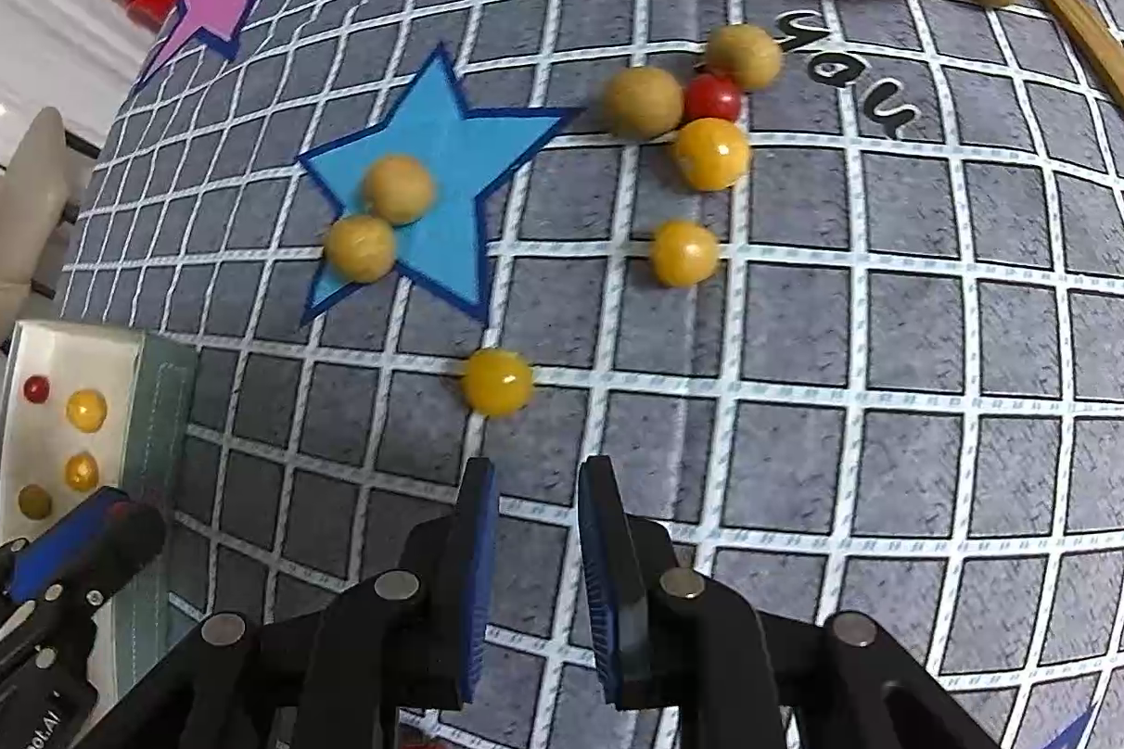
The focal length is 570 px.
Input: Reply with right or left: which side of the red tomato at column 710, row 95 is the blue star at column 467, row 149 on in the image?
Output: left
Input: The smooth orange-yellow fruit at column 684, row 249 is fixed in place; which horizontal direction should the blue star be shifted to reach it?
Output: right
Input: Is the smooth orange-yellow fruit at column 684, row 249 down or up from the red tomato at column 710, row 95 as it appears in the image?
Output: down
